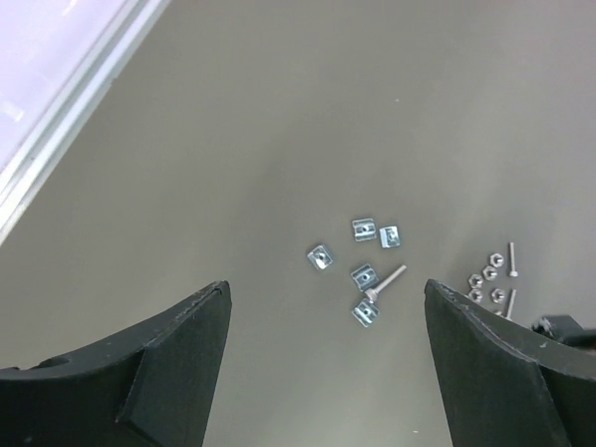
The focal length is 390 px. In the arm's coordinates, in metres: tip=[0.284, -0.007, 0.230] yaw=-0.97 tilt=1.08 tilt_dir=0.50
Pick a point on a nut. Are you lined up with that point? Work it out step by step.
Nut: pixel (496, 259)
Where the gripper would land if lowered straight down: (290, 306)
Offset right in the image ≈ 0.207 m
Offset up in the image ≈ 0.045 m
Image right, in the arm's axes = (cos(yaw), sin(yaw)) = (cos(-0.97), sin(-0.97)) = (0.565, -0.825)
Image up, in the arm's axes = (-sin(yaw), cos(yaw)) = (0.825, 0.565)
Move = offset right · image right + offset up · image up = 0.207 · (0.565, -0.825) + 0.045 · (0.825, 0.565) = (0.154, -0.145) m
Goal = tip + move = (0.284, -0.007) + (0.154, -0.145) = (0.438, -0.152) m
Length of the move = √(0.154² + (-0.145)²) = 0.212 m
Lined up (within 0.02 m)? 0.212 ≥ 0.02, so no
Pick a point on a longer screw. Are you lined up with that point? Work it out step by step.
Longer screw: pixel (373, 293)
Where the gripper would land if lowered straight down: (290, 306)
Offset right in the image ≈ 0.076 m
Offset up in the image ≈ 0.011 m
Image right, in the arm's axes = (cos(yaw), sin(yaw)) = (cos(-0.97), sin(-0.97)) = (0.565, -0.825)
Image up, in the arm's axes = (-sin(yaw), cos(yaw)) = (0.825, 0.565)
Move = offset right · image right + offset up · image up = 0.076 · (0.565, -0.825) + 0.011 · (0.825, 0.565) = (0.052, -0.056) m
Goal = tip + move = (0.284, -0.007) + (0.052, -0.056) = (0.336, -0.063) m
Length of the move = √(0.052² + (-0.056)²) = 0.076 m
Lined up (within 0.02 m)? 0.076 ≥ 0.02, so no
